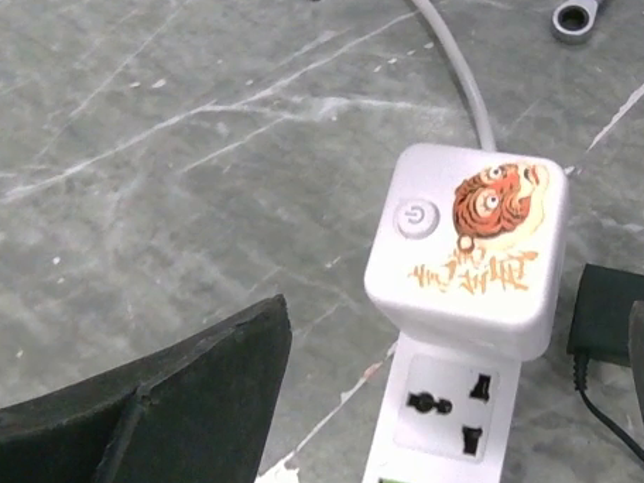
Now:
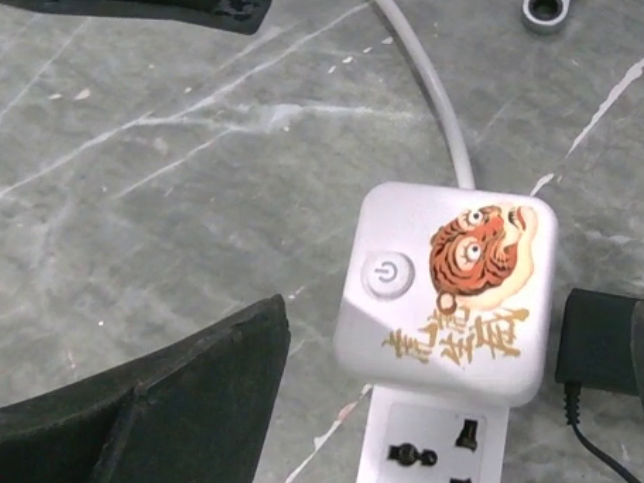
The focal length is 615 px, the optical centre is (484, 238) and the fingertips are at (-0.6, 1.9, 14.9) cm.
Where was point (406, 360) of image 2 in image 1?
[427, 290]
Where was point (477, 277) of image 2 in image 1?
[494, 223]
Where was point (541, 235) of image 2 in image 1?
[552, 190]
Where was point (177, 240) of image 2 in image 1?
[230, 211]
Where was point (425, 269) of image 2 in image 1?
[449, 214]
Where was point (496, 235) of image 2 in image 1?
[512, 188]
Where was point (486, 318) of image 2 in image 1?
[500, 258]
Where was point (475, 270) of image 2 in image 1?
[492, 217]
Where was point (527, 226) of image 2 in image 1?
[540, 182]
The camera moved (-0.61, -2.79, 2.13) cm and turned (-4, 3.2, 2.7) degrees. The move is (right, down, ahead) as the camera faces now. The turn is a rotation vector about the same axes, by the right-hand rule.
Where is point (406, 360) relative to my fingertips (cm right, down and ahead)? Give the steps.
Same point in image 1: (427, 290)
Lens distortion: small
Without the rotation = (427, 290) rotated by (4, -3.2, -2.7) degrees = (394, 251)
Disparity in y = 251 - 360 = -109 px
Pixels from centre = 251 - 238 = 13 px
Depth = (focal length * move down - pixels from centre * move ahead) / disparity = (615 * (-2.79) - 13 * 2.13) / (-109) = (-1715.85 - 27.69) / (-109) = -1743.54 / (-109) = 16.0 cm
Right of the camera = (x - centre x) * depth / focal length = (406 - 484) * 16.0 / 615 = -2.0 cm
Down from the camera = (y - centre y) * depth / focal length = (360 - 238) * 16.0 / 615 = 3.2 cm
From the fingertips = (right, down, depth) - fingertips = (-2.0, 3.2, 16.0) - (-0.6, 1.9, 14.9) = (-1.4, 1.3, 1.1) cm
Would closing now pinch that exact spot? maybe
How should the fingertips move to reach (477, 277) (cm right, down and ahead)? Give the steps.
Same point in image 1: (494, 223)
Lens distortion: small
Without the rotation = (494, 223) rotated by (4, -3.2, -2.7) degrees = (458, 180)
Disparity in y = 180 - 277 = -97 px
Pixels from centre = 180 - 238 = -58 px
Depth = (focal length * move down - pixels from centre * move ahead) / disparity = (615 * (-2.79) - (-58) * 2.13) / (-97) = (-1715.85 - (-123.54)) / (-97) = -1592.31 / (-97) = 16.4 cm
Right of the camera = (x - centre x) * depth / focal length = (477 - 484) * 16.4 / 615 = -0.2 cm
Down from the camera = (y - centre y) * depth / focal length = (277 - 238) * 16.4 / 615 = 1.0 cm
From the fingertips = (right, down, depth) - fingertips = (-0.2, 1.0, 16.4) - (-0.6, 1.9, 14.9) = (0.4, -0.9, 1.5) cm
Would closing now pinch that exact spot? no
